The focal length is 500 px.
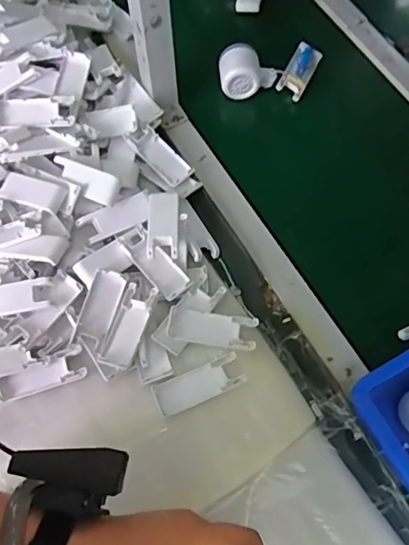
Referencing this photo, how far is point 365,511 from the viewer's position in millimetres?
518

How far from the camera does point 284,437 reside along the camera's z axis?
546 mm

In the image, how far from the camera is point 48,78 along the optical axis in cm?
72.0

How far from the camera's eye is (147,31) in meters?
0.657

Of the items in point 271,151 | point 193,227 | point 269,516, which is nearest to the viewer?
point 269,516

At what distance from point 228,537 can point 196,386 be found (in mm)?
274

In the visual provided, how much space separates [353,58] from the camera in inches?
31.00

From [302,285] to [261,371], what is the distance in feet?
0.430

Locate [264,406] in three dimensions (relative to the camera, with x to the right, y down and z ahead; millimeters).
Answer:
(68, 152, 559)

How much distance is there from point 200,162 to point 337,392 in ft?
1.206

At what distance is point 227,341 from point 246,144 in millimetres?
375

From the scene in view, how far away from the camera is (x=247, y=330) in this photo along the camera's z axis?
0.596 meters

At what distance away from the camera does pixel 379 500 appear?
0.524 m

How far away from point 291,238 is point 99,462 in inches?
24.01

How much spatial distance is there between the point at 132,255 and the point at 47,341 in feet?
0.480

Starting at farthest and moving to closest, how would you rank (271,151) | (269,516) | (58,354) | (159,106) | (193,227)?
(271,151)
(159,106)
(193,227)
(58,354)
(269,516)

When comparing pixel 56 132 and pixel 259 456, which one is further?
pixel 56 132

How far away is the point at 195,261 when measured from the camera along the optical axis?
63.8cm

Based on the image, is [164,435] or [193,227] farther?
[193,227]

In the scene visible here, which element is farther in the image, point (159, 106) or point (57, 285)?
point (159, 106)

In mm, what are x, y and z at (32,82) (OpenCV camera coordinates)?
(-232, -254, 709)

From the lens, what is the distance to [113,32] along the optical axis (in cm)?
83.7

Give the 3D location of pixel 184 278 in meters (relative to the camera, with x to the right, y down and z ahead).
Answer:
(-0.024, 0.009, 0.612)
